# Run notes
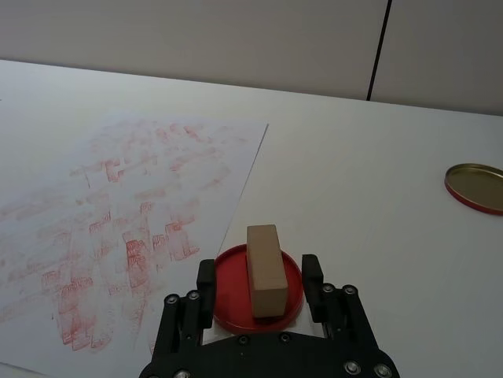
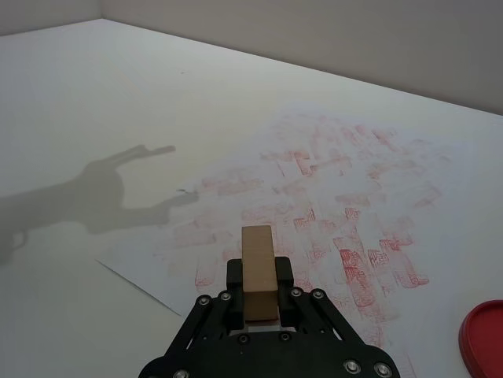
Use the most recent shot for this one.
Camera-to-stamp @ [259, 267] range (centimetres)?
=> 16.3
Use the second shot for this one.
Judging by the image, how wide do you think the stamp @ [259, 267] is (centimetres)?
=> 1.8
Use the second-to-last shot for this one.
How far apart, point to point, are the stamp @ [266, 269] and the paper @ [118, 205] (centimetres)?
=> 16.6
